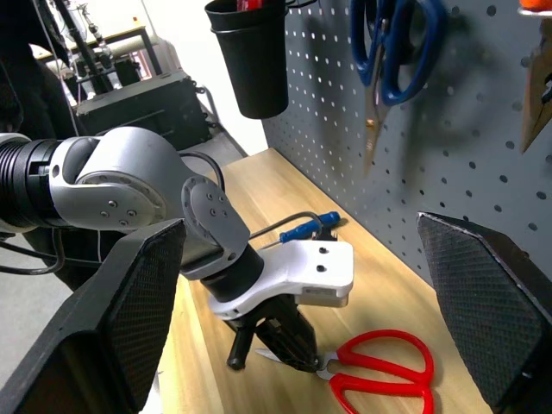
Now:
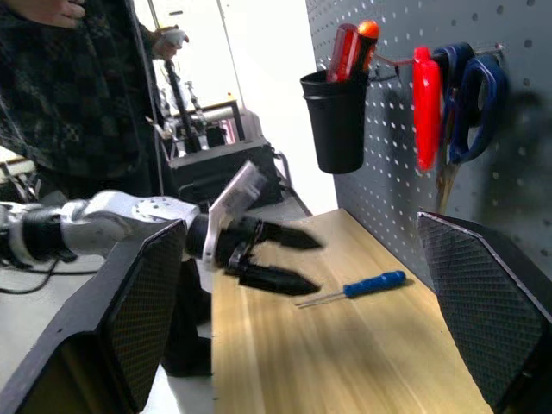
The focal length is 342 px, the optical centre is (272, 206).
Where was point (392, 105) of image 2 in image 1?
[313, 35]
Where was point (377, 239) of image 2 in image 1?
[309, 179]
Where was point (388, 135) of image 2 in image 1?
[312, 70]
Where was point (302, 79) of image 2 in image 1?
[207, 8]
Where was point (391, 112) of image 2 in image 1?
[313, 43]
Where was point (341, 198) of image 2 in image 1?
[270, 137]
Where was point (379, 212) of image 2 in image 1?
[309, 152]
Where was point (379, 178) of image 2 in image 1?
[306, 117]
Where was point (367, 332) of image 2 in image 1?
hidden
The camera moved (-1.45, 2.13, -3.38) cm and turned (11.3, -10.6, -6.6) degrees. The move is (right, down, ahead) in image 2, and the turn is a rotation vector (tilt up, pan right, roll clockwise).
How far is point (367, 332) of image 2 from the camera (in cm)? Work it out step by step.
Same point in image 1: hidden, so can't triangulate
Depth by eye ≈ 39.0 cm
